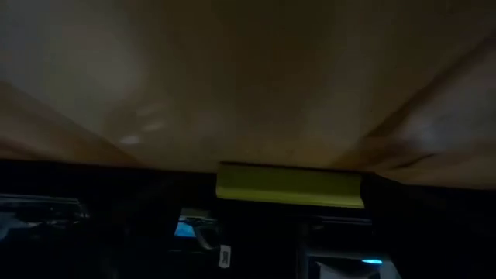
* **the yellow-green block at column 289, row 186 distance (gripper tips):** 7 mm
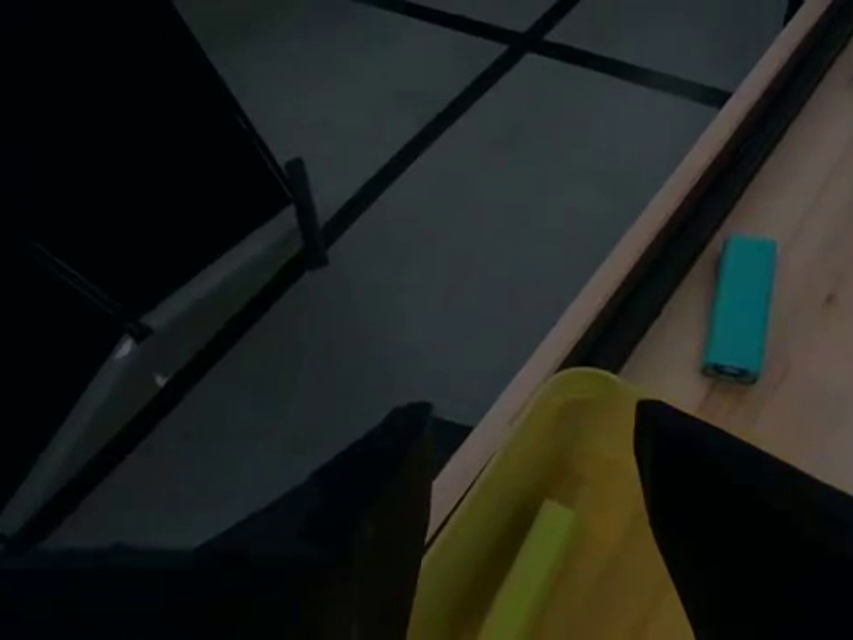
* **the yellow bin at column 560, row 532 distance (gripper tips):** 127 mm
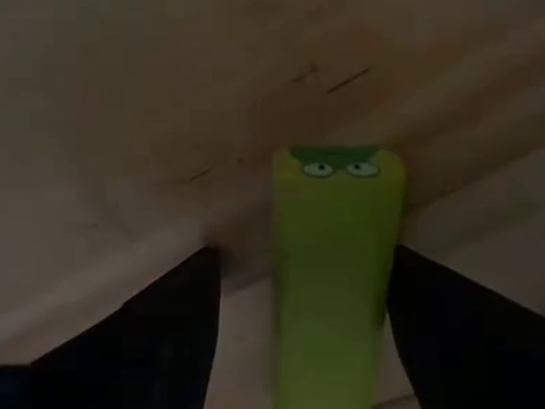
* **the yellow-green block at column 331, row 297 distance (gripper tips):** 15 mm
